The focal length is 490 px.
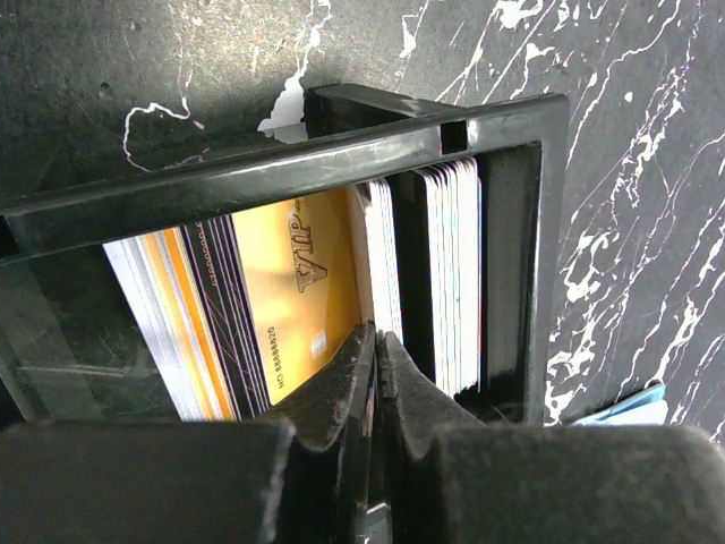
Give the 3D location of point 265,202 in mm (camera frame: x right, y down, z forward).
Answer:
(-19, -14, 97)

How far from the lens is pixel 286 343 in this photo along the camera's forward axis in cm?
16.9

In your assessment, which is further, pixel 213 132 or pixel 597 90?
pixel 597 90

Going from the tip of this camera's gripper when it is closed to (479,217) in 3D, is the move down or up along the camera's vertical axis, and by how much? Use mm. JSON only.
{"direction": "up", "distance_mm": 35}

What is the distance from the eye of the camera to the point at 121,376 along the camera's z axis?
17.4cm

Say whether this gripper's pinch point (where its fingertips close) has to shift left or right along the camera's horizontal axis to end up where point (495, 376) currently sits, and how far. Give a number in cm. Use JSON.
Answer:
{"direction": "right", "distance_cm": 4.4}

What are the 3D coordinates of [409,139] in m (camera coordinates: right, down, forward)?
(0.010, -0.028, 0.104)

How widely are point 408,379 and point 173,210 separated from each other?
55mm

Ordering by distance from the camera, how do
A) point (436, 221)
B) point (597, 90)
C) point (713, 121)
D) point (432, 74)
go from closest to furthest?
point (436, 221) < point (432, 74) < point (597, 90) < point (713, 121)

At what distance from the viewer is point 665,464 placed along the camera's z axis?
31 millimetres

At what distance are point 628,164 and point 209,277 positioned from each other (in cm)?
21.7

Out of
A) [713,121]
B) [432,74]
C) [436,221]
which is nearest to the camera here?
[436,221]

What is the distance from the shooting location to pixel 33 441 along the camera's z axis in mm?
34

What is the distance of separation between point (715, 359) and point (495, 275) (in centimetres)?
33.6

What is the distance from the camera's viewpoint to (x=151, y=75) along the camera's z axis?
0.490ft

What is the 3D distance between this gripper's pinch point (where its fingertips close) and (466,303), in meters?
0.032

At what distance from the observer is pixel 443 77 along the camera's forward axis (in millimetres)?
187

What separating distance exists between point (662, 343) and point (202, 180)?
34.6 centimetres

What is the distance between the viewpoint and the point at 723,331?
36.3 cm

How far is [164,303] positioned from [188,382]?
2.9 centimetres

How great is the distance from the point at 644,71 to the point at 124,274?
0.784ft

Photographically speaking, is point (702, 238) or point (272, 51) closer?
point (272, 51)

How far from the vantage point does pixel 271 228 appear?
15.4 centimetres

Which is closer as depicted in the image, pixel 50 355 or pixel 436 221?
pixel 436 221

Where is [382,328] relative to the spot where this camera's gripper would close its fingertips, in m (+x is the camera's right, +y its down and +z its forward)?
(0.003, -0.001, 0.007)

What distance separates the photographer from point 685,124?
25.3cm

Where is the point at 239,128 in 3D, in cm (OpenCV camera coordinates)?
(-4.1, -4.8, 16.5)
